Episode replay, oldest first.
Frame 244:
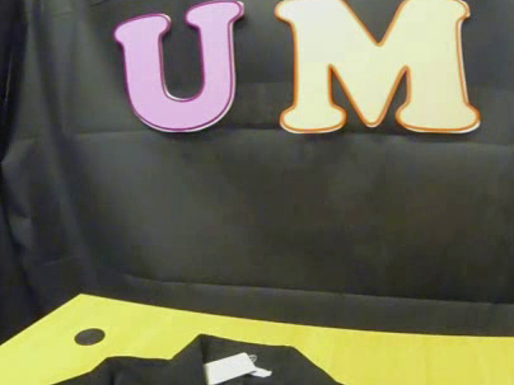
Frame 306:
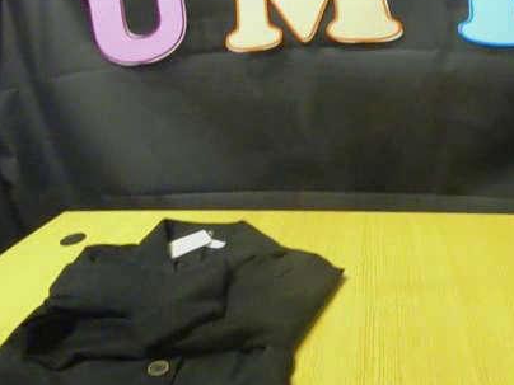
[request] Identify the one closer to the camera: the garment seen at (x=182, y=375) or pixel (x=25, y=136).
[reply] That's the garment seen at (x=182, y=375).
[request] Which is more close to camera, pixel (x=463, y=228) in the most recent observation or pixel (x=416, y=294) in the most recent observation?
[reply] The closer one is pixel (x=416, y=294) in the most recent observation.
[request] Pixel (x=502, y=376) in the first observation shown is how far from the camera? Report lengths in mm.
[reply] That's 433 millimetres.
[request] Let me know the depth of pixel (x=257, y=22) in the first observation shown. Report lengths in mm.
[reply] Its depth is about 781 millimetres.
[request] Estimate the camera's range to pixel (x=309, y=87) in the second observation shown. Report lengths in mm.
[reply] Roughly 882 millimetres from the viewpoint.
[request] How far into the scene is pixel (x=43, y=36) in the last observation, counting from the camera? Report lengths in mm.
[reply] Looks like 1001 millimetres.
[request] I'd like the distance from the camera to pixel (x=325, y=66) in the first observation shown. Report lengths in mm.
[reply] Roughly 753 millimetres from the viewpoint.
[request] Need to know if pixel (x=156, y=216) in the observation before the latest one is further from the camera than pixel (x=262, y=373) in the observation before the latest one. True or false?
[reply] True.
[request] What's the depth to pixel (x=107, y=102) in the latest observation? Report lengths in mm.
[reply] Pixel (x=107, y=102) in the latest observation sits about 1013 millimetres away.
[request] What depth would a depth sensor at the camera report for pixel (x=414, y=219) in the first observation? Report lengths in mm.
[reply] Approximately 749 millimetres.
